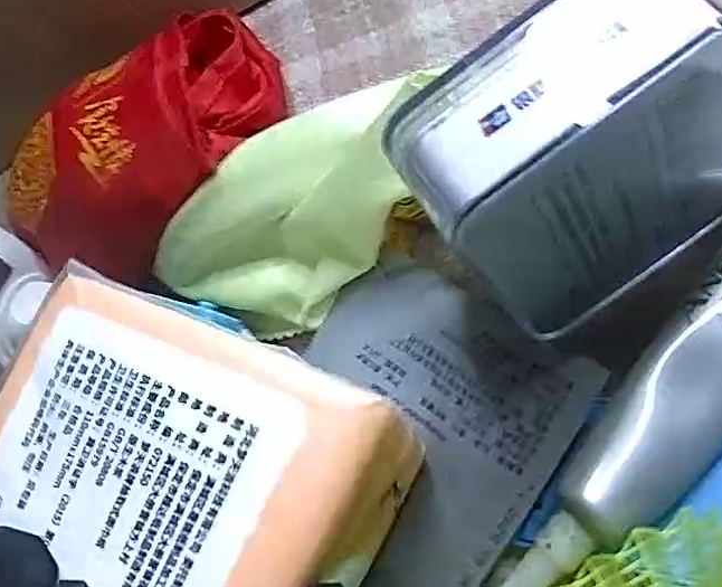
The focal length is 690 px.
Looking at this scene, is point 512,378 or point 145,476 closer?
point 145,476

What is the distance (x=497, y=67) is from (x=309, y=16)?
0.479 feet

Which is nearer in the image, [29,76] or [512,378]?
[512,378]

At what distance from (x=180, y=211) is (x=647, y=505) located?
0.137 meters

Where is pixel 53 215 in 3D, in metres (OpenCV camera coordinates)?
(-0.097, -0.028, 0.204)

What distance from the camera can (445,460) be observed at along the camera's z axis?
0.141 metres

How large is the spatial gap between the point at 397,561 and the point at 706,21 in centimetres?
12.0

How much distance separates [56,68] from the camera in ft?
0.859

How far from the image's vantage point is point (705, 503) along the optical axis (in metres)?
0.122

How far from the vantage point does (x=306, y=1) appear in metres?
0.233

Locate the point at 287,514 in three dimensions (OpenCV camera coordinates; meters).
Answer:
(-0.010, 0.033, 0.098)

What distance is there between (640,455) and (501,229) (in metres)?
0.055

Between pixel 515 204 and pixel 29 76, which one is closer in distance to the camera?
pixel 515 204

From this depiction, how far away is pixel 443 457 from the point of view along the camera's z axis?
0.141 meters

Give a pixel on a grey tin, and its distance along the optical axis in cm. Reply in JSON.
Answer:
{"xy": [586, 147], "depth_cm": 9.7}

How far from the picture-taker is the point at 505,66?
4.01 inches

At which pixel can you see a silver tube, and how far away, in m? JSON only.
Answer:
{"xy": [709, 393], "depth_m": 0.127}

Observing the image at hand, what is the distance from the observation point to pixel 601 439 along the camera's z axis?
12.9 cm

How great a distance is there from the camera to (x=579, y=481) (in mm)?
126
